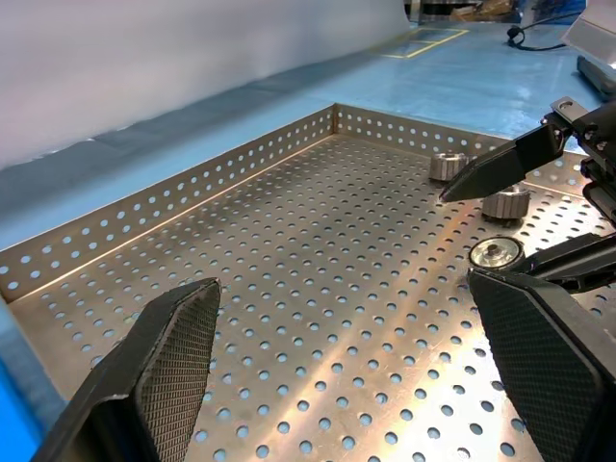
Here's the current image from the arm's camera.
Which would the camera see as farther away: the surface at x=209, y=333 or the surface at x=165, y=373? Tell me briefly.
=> Probably the surface at x=209, y=333.
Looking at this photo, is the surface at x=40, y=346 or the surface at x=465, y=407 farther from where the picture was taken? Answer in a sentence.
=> The surface at x=40, y=346 is further away.
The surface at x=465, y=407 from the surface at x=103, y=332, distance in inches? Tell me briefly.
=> Approximately 8.7 inches.
